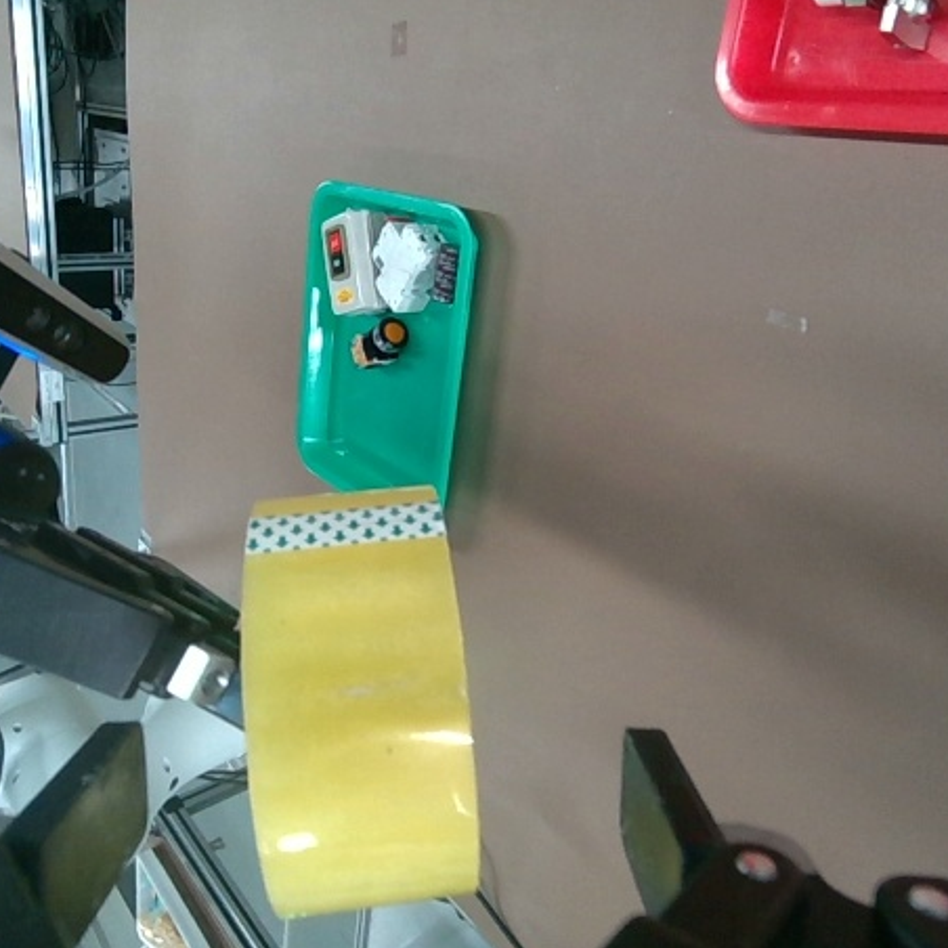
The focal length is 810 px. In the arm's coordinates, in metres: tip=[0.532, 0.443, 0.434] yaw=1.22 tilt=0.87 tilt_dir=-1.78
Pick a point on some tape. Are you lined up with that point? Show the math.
Tape: at (357, 699)
Spot straight below the gripper: (460, 713)
Offset right in the image ≈ -0.015 m
Offset up in the image ≈ 0.003 m
Image right, in the arm's axes = (cos(yaw), sin(yaw)) = (cos(1.22), sin(1.22)) = (0.344, 0.939)
Image up, in the arm's axes = (-sin(yaw), cos(yaw)) = (-0.939, 0.344)
Move = offset right × image right + offset up × image up = -0.015 × (0.344, 0.939) + 0.003 × (-0.939, 0.344) = (-0.008, -0.013) m
Goal = tip + move = (0.532, 0.443) + (-0.008, -0.013) = (0.524, 0.430) m
Distance to move = √((-0.008)² + (-0.013)²) = 0.015 m
Lined up (within 0.02 m)? 0.015 < 0.02, so yes
